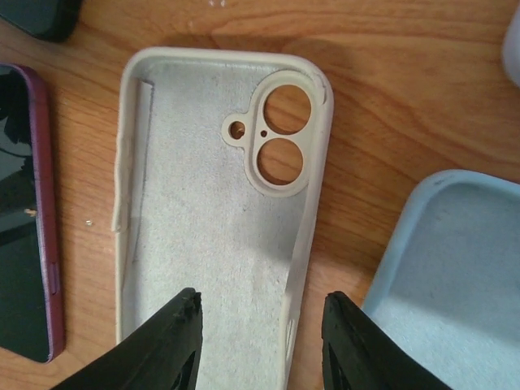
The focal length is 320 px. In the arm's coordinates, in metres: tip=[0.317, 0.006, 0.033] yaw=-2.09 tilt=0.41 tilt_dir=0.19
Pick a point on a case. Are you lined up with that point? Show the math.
Case: pixel (201, 223)
Going straight down, the gripper lands at: (283, 268)
Error right in the picture ≈ -0.032 m
Error up in the picture ≈ 0.016 m
Picture right, in the arm's axes = (cos(yaw), sin(yaw)) = (cos(-2.09), sin(-2.09)) = (-0.496, -0.868)
Picture up, in the arm's axes = (-sin(yaw), cos(yaw)) = (0.868, -0.496)
Move = error right * picture right + error up * picture up = -0.032 * (-0.496, -0.868) + 0.016 * (0.868, -0.496) = (0.030, 0.020) m
Target = tip + move = (0.317, 0.006) + (0.030, 0.020) = (0.347, 0.026) m
Length of the move = sqrt(0.030^2 + 0.020^2) = 0.036 m
Lined up (within 0.02 m)? 0.036 >= 0.02, so no
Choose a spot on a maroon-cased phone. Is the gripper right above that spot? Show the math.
Maroon-cased phone: pixel (36, 91)
Going straight down, the gripper lands at: (283, 268)
Error right in the picture ≈ -0.101 m
Error up in the picture ≈ 0.069 m
Picture right, in the arm's axes = (cos(yaw), sin(yaw)) = (cos(-2.09), sin(-2.09)) = (-0.496, -0.868)
Picture up, in the arm's axes = (-sin(yaw), cos(yaw)) = (0.868, -0.496)
Move = error right * picture right + error up * picture up = -0.101 * (-0.496, -0.868) + 0.069 * (0.868, -0.496) = (0.110, 0.053) m
Target = tip + move = (0.317, 0.006) + (0.110, 0.053) = (0.427, 0.059) m
Length of the move = sqrt(0.110^2 + 0.053^2) = 0.122 m
Lined up (within 0.02 m)? 0.122 >= 0.02, so no
